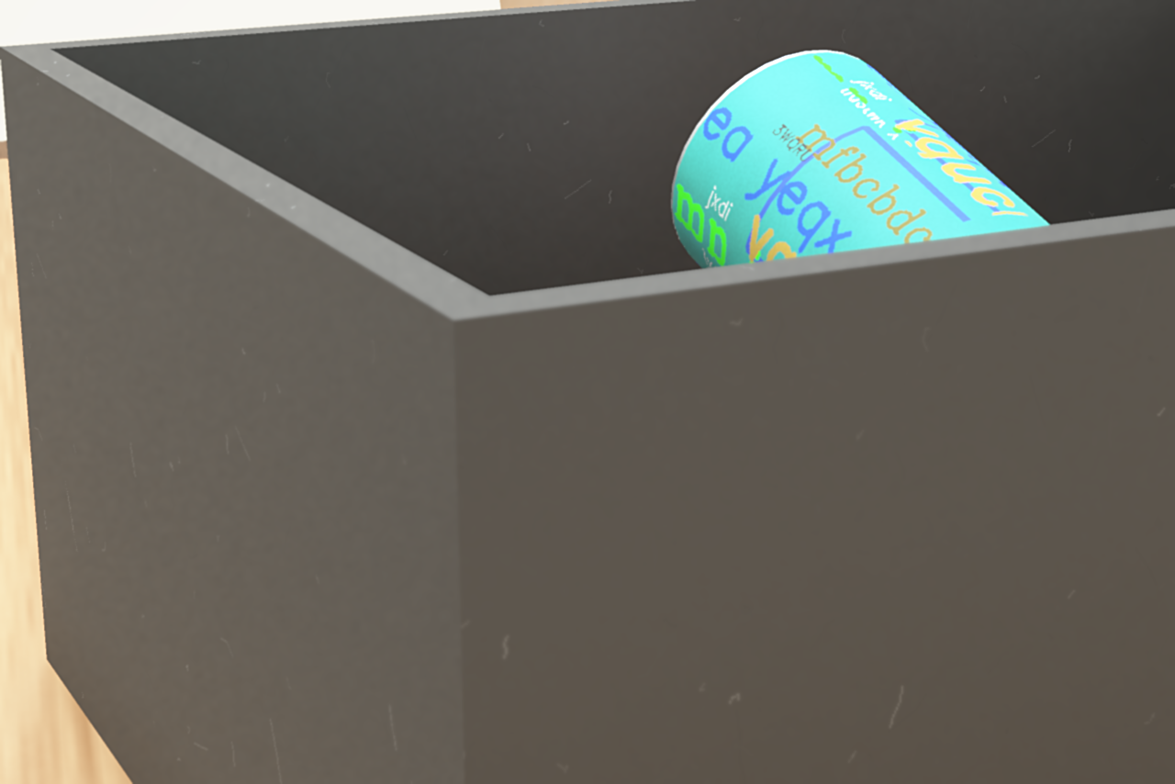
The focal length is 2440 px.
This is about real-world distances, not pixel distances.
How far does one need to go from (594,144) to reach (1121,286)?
294mm

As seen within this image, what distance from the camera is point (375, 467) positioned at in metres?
0.409

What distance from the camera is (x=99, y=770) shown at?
609 millimetres

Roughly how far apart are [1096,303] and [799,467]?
0.062m

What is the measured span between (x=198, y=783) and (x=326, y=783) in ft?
0.311

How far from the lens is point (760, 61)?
28.11 inches

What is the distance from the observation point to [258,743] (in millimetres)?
495

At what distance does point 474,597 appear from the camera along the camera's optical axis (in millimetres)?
382

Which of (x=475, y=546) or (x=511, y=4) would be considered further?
(x=511, y=4)

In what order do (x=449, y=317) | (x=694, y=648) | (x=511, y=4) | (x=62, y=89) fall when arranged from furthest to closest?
(x=511, y=4)
(x=62, y=89)
(x=694, y=648)
(x=449, y=317)

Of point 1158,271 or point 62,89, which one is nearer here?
point 1158,271

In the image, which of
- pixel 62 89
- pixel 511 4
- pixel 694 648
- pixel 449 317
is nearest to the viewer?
pixel 449 317

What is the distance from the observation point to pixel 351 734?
0.440m

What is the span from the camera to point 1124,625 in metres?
0.443

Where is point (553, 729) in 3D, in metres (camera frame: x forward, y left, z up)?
(0.395, 0.006, -0.055)

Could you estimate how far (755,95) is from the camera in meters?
0.594

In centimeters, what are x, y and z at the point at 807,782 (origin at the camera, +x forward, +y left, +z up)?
(42.1, -3.8, -6.7)

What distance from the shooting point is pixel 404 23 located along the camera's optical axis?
2.173 feet

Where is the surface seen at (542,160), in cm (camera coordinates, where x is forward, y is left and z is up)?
(69.1, 1.3, 6.6)

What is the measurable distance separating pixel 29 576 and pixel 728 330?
402 millimetres

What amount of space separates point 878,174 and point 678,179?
61 mm

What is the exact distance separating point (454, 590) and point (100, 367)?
216mm

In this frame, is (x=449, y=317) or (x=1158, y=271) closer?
(x=449, y=317)
